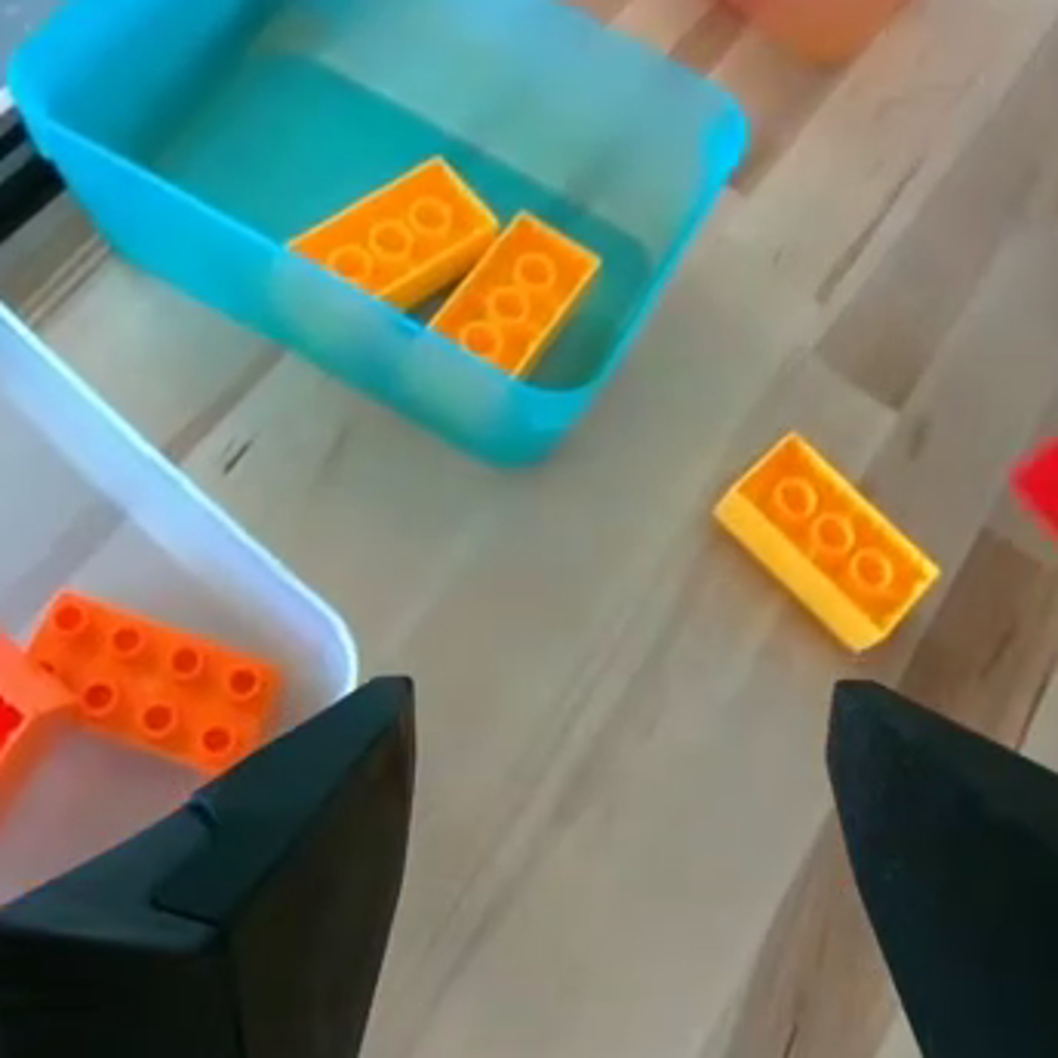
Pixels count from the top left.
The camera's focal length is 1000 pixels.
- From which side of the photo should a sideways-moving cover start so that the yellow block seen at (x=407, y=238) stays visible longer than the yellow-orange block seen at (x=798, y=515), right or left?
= right
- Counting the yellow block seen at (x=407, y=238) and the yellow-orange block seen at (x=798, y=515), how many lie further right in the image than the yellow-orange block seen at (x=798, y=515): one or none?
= none
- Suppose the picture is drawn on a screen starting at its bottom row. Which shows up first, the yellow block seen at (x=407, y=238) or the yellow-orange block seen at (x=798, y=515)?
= the yellow-orange block
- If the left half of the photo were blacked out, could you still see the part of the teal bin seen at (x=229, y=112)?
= no
